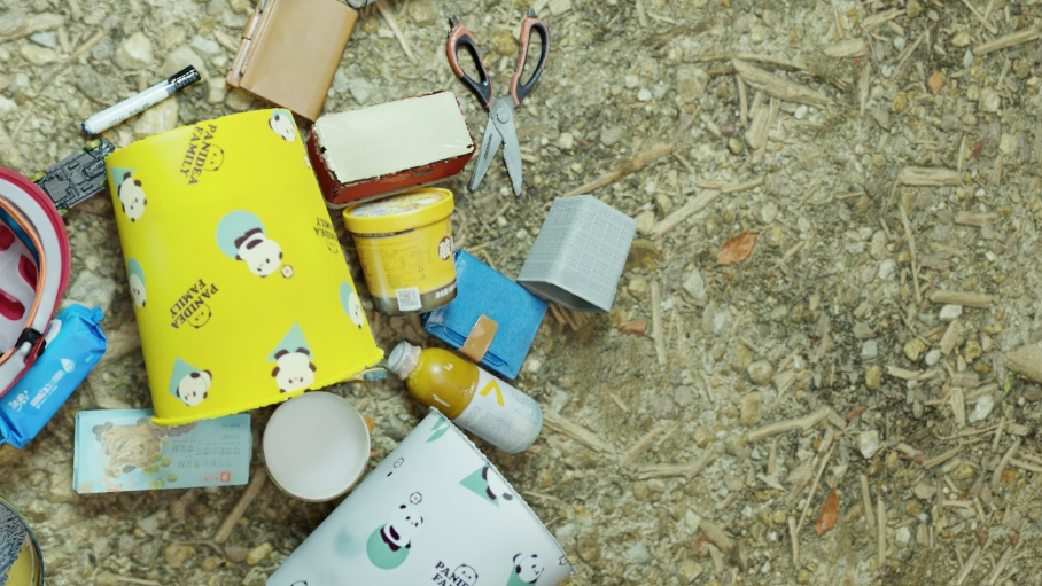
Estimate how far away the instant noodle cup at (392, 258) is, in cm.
112.6
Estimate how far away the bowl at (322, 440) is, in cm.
111.6
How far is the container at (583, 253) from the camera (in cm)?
121.3
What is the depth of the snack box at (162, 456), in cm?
107.0
